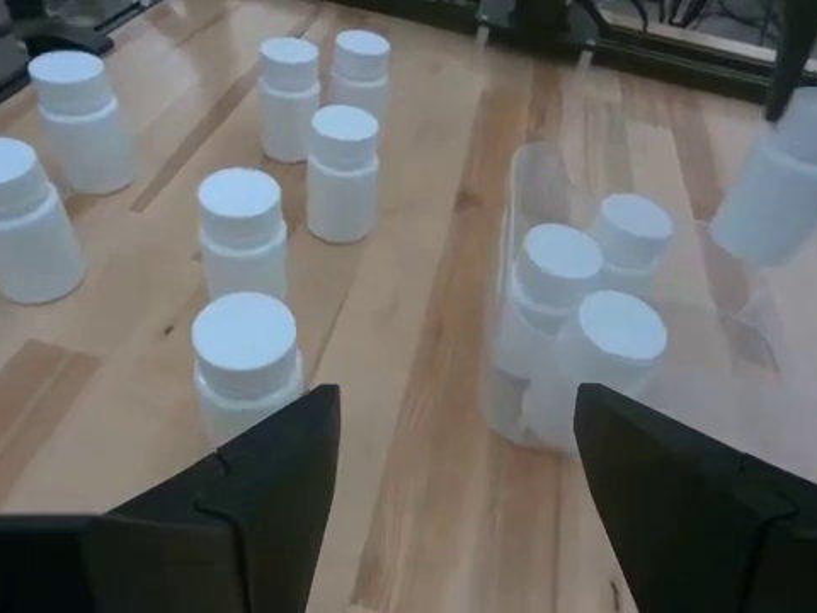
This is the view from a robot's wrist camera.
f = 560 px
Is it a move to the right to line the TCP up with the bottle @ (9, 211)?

no

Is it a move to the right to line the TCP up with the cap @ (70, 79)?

no

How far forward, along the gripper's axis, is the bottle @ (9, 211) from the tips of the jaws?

roughly 13.8 cm

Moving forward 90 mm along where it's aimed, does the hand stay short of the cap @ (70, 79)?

yes

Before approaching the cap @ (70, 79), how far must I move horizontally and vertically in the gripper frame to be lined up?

left 18.3 cm, up 6.9 cm

